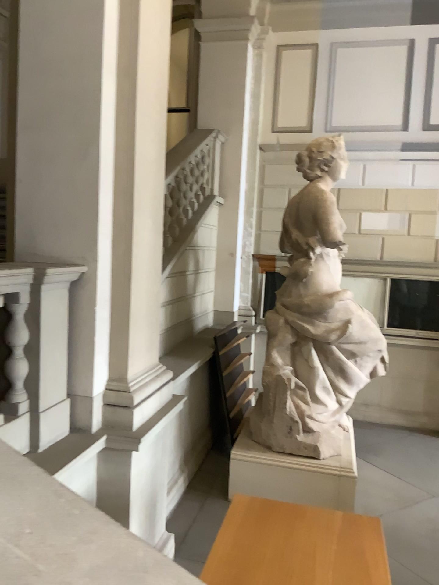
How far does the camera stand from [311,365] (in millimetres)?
4836

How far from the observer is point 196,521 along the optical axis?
170 inches

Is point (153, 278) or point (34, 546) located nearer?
point (34, 546)

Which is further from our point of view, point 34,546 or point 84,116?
point 84,116

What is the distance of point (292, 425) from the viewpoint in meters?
4.73

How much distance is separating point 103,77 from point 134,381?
6.13ft

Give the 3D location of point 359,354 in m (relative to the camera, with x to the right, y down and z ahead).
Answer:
(1.39, 0.67, 4.81)

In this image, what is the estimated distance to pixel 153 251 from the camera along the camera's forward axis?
3.16m

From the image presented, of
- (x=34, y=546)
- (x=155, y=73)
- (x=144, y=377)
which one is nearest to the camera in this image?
(x=34, y=546)

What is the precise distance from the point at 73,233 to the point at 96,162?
0.44 m

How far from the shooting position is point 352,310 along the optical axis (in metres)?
4.84

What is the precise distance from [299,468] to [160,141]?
126 inches

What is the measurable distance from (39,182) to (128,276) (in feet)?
2.57

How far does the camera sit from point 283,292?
495 cm

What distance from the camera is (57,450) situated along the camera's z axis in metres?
2.74

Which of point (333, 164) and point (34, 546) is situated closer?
point (34, 546)

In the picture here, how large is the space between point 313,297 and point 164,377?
1742 mm

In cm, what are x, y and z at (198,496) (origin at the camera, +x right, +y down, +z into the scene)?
(-19, 206, 479)

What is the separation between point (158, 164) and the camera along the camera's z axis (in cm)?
310

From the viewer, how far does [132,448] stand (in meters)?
3.07

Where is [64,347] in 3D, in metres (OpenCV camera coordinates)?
(-0.91, 0.36, 2.86)

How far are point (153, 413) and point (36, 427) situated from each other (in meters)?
0.89

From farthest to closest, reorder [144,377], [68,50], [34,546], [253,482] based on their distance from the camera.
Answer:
1. [253,482]
2. [144,377]
3. [68,50]
4. [34,546]
